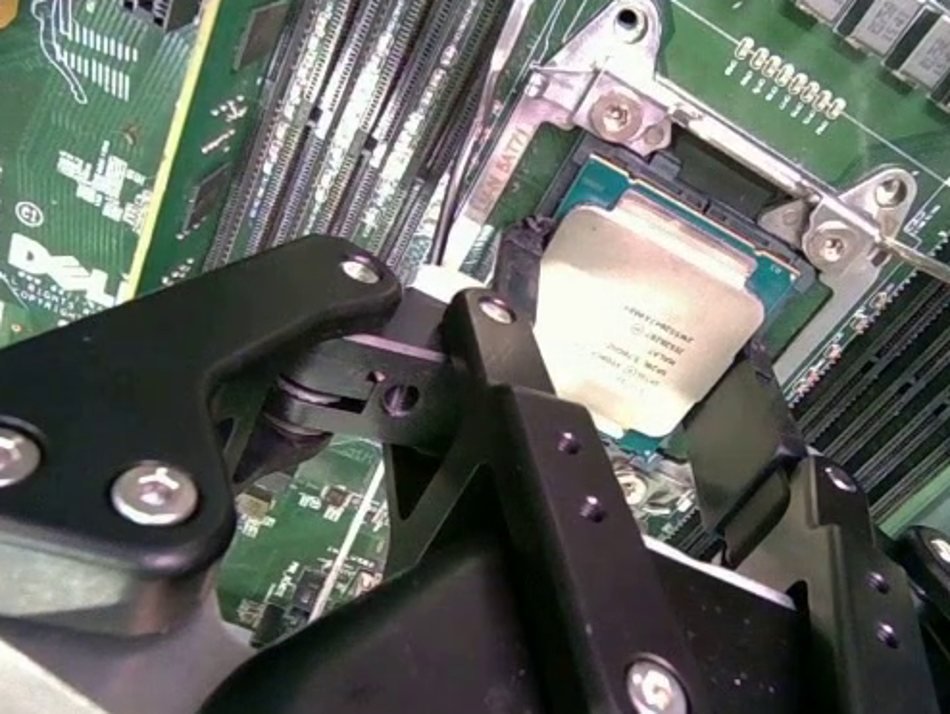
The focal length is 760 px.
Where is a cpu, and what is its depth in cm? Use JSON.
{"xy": [639, 324], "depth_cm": 14.6}
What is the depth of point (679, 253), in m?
0.138
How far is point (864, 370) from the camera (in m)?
0.157
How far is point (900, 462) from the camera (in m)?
0.171
